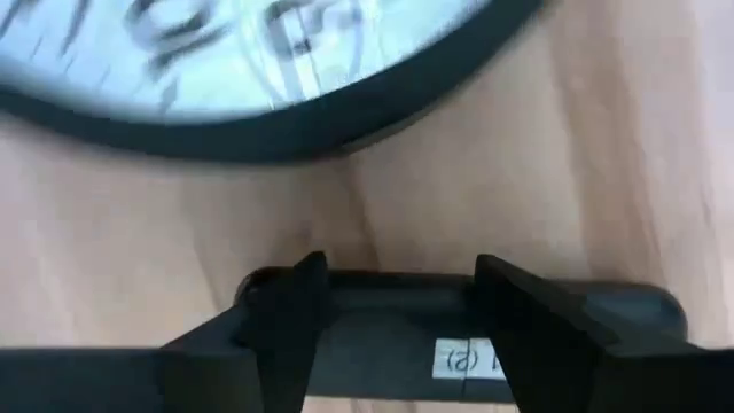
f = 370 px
How far is pixel column 453, row 316 from where the picture was taken? In cm, please. Reply in plain English.
That's 12.0 centimeters.
So how far away from us is pixel column 498, row 334 in this picture? In cm, please. Reply in plain English.
Close to 9.3 centimeters.
Depth of pixel column 604, row 240 minus depth of pixel column 458, row 39? In cm, please. Reply in plain English.
Pixel column 604, row 240 sits 2.7 centimeters further back.
